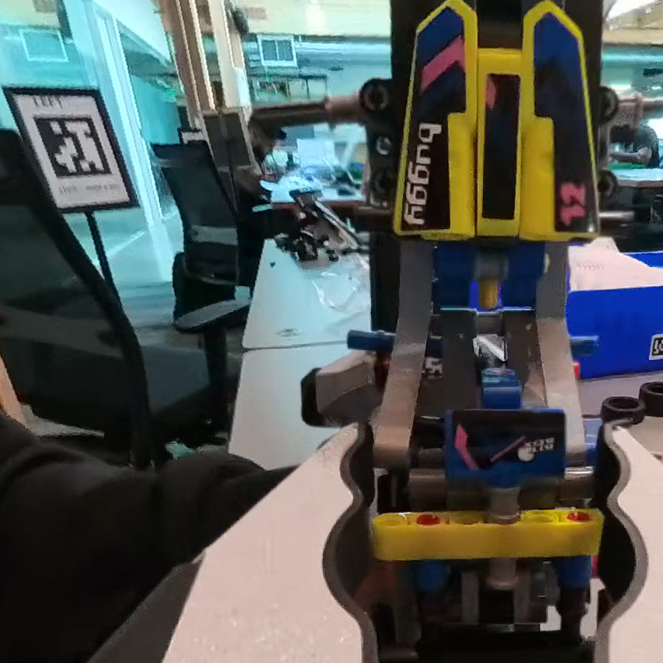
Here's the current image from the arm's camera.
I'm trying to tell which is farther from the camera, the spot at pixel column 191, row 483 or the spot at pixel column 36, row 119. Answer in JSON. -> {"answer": "spot at pixel column 36, row 119"}
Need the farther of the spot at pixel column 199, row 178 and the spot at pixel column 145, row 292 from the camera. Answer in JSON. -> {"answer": "spot at pixel column 145, row 292"}
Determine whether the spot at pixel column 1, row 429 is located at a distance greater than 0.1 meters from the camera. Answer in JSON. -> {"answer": true}
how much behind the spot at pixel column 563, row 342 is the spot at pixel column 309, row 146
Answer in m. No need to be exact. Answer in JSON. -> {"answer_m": 4.3}
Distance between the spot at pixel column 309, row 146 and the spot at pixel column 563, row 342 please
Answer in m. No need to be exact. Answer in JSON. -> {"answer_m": 4.4}
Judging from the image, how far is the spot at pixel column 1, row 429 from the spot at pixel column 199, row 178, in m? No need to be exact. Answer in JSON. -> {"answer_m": 3.4}
